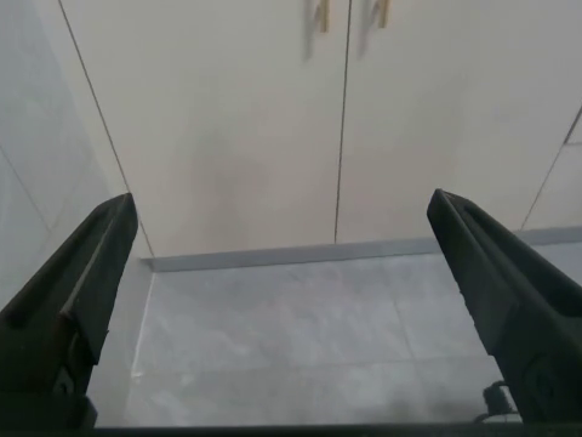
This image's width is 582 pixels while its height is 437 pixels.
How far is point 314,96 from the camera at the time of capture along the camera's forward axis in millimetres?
662

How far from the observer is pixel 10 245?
1.479 feet

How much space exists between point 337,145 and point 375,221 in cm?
21.8

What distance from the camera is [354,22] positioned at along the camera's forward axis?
1.944 feet

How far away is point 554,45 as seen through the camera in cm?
65.0

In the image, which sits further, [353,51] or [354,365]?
[354,365]

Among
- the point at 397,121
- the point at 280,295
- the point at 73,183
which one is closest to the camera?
the point at 73,183

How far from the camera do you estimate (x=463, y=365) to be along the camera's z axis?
2.663 ft

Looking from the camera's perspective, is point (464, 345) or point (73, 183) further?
point (464, 345)

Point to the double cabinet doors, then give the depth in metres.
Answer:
(341, 109), 0.685 metres

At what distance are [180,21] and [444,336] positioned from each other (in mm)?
777

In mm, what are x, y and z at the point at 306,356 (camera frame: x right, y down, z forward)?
(29, 286, 827)

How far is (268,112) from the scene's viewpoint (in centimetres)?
67.3

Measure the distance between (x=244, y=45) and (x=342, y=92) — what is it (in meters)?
0.178

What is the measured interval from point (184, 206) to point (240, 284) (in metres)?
0.263

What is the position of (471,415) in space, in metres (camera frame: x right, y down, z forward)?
(0.327, 0.360, 0.745)

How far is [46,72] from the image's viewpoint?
1.798ft

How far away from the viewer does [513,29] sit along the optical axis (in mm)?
626
